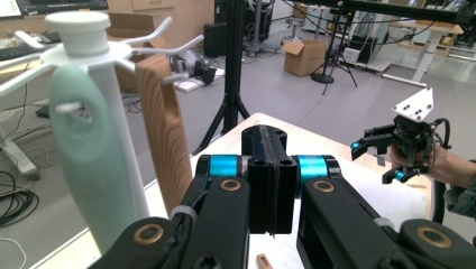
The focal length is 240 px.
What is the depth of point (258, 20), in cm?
360.0
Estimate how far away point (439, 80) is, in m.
3.324
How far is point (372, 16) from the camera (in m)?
3.328
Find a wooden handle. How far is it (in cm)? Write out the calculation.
Pixel: (161, 109)
Endpoints: (149, 137), (183, 130)
Apparent span = √((183 − 149)² + (137 − 130)²) = 35 px
Physical span ≈ 1.6 cm
Depth = focal length × physical span / apparent span = 240 × 1.6 / 35 = 11.0 cm
